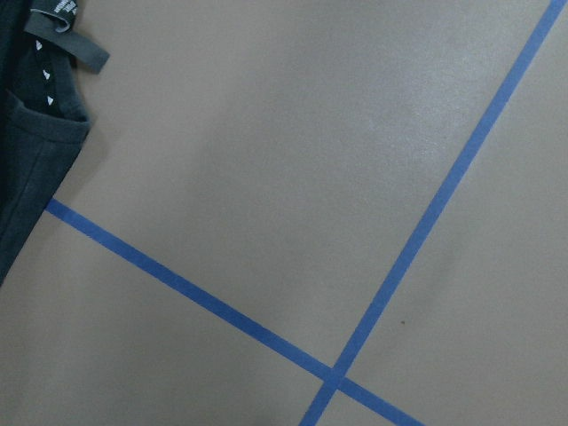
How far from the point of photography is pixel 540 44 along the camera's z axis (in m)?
0.299

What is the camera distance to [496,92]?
0.970 ft

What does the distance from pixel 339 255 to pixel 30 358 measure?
0.219m

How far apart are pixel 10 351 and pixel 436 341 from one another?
0.943 feet

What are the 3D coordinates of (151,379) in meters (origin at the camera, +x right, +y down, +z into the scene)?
(-0.089, 0.112, 0.274)

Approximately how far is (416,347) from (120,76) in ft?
0.917

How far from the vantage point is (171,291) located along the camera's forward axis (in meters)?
0.279

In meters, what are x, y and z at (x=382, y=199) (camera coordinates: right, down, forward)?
(0.069, -0.009, 0.288)

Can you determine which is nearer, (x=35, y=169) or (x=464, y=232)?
(x=35, y=169)

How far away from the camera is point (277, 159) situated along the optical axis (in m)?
0.288

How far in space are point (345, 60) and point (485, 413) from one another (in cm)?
26.4

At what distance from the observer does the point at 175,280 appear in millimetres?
279

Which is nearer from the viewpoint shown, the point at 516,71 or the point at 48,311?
the point at 48,311

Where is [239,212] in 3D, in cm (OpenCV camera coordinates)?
(-3.2, 0.1, 28.4)

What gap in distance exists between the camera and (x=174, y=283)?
0.279 m

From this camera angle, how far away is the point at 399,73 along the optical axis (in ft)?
0.968

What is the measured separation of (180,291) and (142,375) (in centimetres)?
6.1

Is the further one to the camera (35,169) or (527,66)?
(527,66)

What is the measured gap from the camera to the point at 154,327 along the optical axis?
0.277 meters

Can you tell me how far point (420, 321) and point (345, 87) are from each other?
17.2cm

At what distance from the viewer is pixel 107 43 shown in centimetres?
29.1
